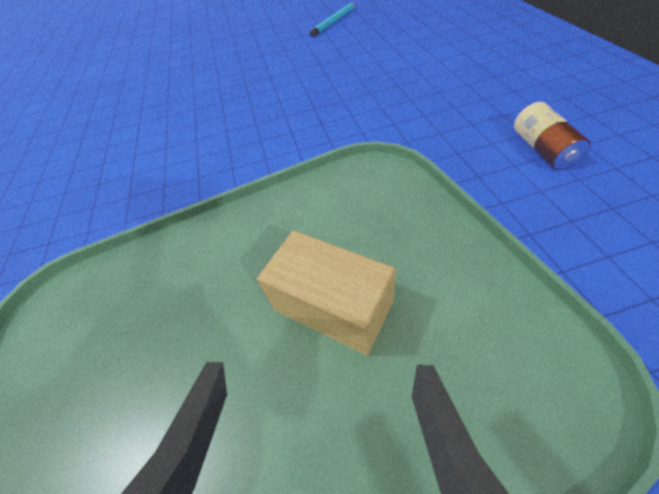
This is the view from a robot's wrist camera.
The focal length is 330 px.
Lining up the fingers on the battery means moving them 16 centimeters to the right and 6 centimeters up.
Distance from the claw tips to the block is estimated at 6 centimeters.
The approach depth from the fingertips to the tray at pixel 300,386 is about 5 centimeters.
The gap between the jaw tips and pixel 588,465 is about 12 centimeters.
